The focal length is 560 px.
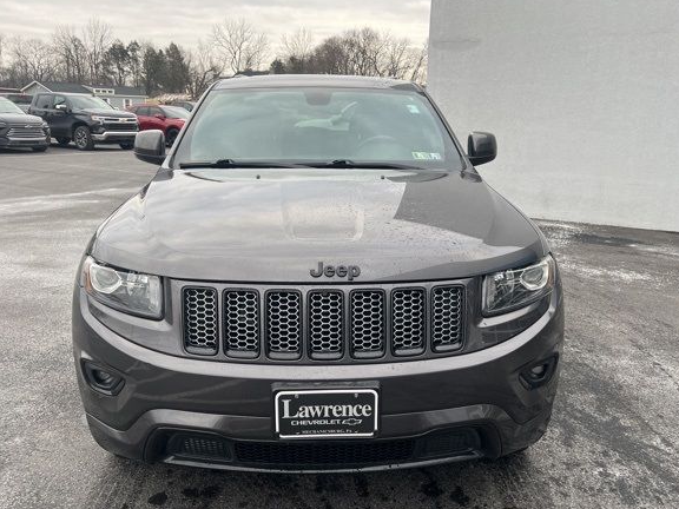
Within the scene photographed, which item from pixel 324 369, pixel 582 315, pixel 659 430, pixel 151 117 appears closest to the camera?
pixel 324 369

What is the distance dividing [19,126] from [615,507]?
18925 millimetres

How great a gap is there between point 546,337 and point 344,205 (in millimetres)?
913

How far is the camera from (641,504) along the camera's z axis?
2.29 metres

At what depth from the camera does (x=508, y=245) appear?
209 centimetres

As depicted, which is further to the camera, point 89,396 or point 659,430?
point 659,430

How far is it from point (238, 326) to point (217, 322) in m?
0.07

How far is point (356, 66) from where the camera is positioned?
65518 millimetres

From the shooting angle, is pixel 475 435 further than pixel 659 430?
No

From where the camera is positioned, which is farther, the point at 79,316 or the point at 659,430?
the point at 659,430

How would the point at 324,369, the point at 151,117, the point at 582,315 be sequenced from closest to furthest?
the point at 324,369 < the point at 582,315 < the point at 151,117

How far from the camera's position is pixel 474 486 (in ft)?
7.78

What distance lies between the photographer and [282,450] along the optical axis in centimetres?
193

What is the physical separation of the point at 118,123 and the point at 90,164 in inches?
178

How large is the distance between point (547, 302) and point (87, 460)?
2.08 meters

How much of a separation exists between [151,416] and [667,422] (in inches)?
103

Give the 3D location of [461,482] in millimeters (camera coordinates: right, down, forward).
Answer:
(516, 964, 2390)

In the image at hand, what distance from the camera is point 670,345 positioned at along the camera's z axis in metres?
4.04

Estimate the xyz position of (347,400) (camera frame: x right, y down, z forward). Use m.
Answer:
(0.02, 0.47, 1.81)

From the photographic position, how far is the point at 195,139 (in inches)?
127

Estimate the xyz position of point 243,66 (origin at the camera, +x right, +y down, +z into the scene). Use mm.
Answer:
(-13054, -25558, 76206)

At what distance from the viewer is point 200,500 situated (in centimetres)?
226

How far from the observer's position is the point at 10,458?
252 cm
